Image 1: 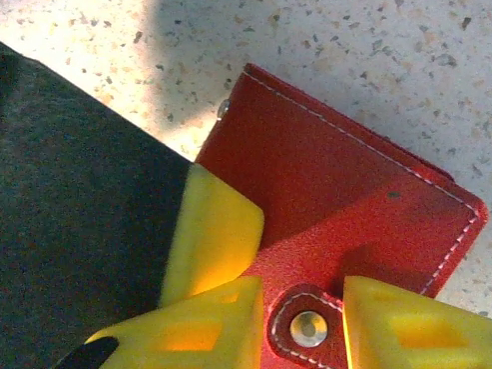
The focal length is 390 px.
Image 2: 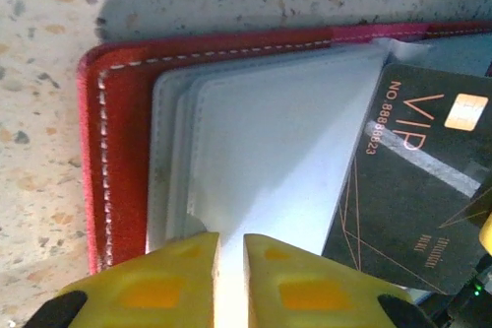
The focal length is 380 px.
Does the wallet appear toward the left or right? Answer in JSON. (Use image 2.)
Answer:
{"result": "left"}
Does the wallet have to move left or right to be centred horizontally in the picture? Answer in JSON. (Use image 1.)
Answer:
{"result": "left"}
